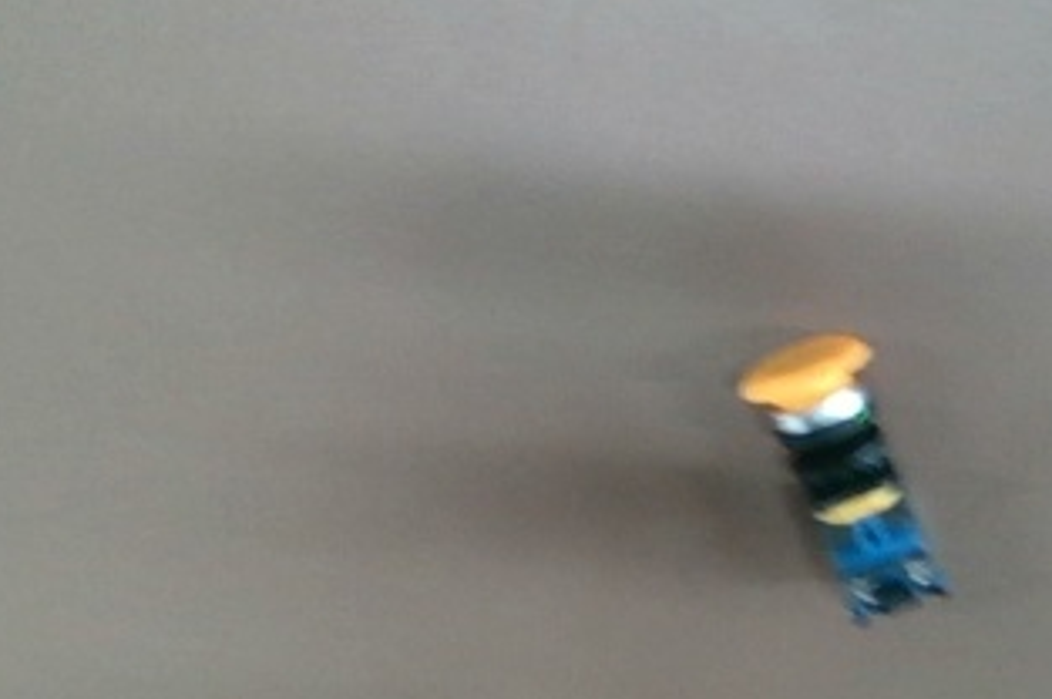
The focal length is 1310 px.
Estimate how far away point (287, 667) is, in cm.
43.4
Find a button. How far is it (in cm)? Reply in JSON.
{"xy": [845, 472], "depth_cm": 37.6}
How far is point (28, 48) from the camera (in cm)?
40.3
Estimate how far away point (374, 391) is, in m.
0.414
